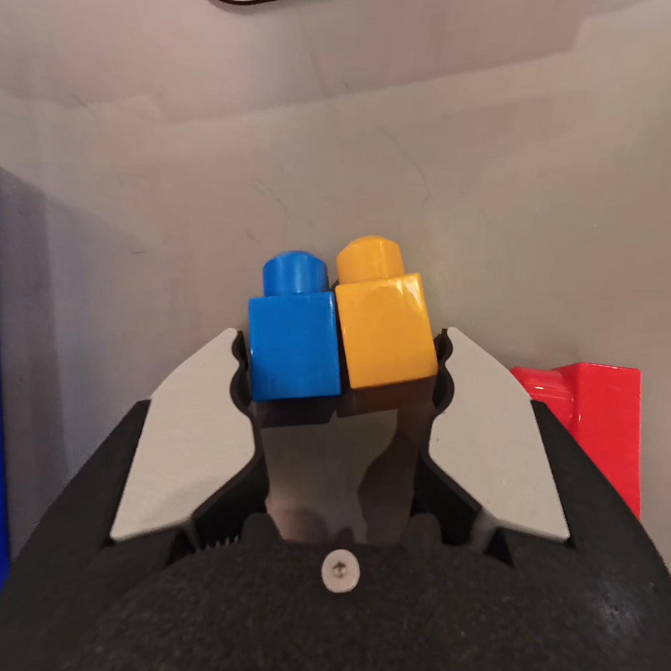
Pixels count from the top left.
Report the depth value at the blue block at (x=295, y=349).
a. 240 millimetres
b. 1079 millimetres
c. 113 millimetres
d. 508 millimetres
c
Find the distance between the yellow block at (x=385, y=329) and the camera.
a. 31 millimetres
b. 115 millimetres
c. 59 millimetres
b
The surface at (x=90, y=9) — depth?
a. 63 millimetres
b. 36 millimetres
c. 109 millimetres
d. 188 millimetres
d
Find the depth of the surface at (x=445, y=72).
a. 286 millimetres
b. 483 millimetres
c. 170 millimetres
c
